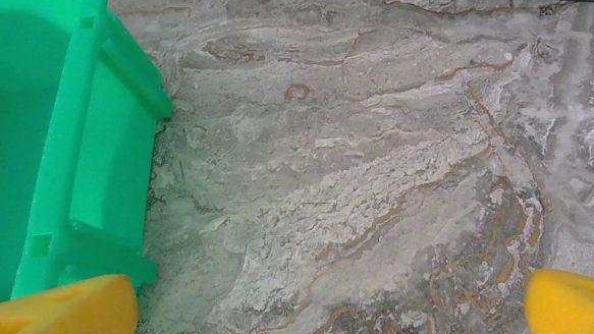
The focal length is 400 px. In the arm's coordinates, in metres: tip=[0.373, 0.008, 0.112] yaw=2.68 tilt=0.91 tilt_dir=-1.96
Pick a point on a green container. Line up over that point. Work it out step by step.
Green container: at (85, 101)
Where the gripper would land: (351, 315)
Offset right in the image ≈ -0.092 m
Offset up in the image ≈ 0.070 m
Image right, in the arm's axes = (cos(yaw), sin(yaw)) = (cos(2.68), sin(2.68)) = (-0.895, 0.445)
Image up, in the arm's axes = (-sin(yaw), cos(yaw)) = (-0.445, -0.895)
Move = offset right × image right + offset up × image up = -0.092 × (-0.895, 0.445) + 0.070 × (-0.445, -0.895) = (0.051, -0.104) m
Target = tip + move = (0.373, 0.008) + (0.051, -0.104) = (0.424, -0.096) m
Distance to move = √(0.051² + (-0.104)²) = 0.116 m
Lined up before moving (within 0.02 m)? 0.116 ≥ 0.02, so no
